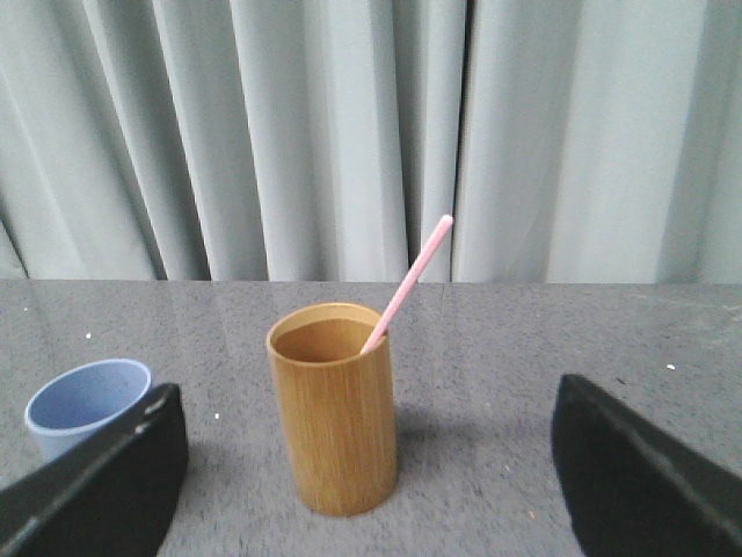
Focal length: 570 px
Q1. When adding a border on one side to centre the blue cup at 94,393, which side gets the border, left or right?
A1. left

Q2. In a mirror-image copy of the picture, is the blue cup at 94,393 farther right than the bamboo cup at 336,399?
A2. yes

